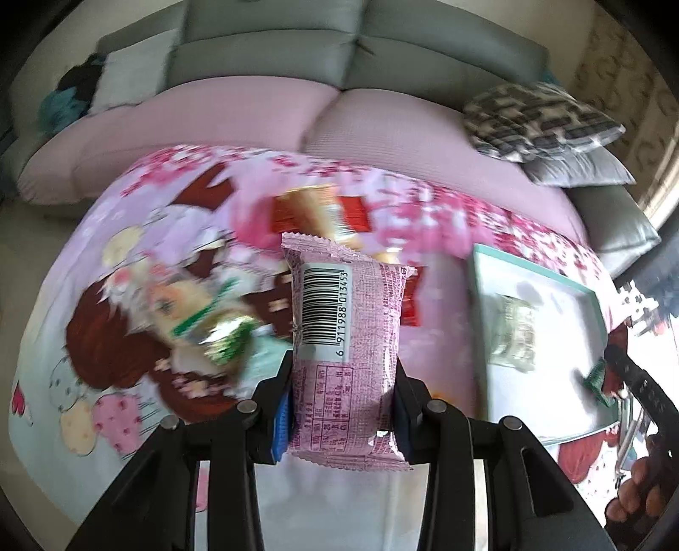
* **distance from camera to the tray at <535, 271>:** 29.3 cm
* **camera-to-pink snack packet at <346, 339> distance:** 9.4 cm
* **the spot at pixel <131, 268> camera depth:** 22.4 cm
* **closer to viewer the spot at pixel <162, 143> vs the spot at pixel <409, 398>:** the spot at pixel <409, 398>
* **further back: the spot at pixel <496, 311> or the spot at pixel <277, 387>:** the spot at pixel <496, 311>
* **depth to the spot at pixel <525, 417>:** 20.3 cm
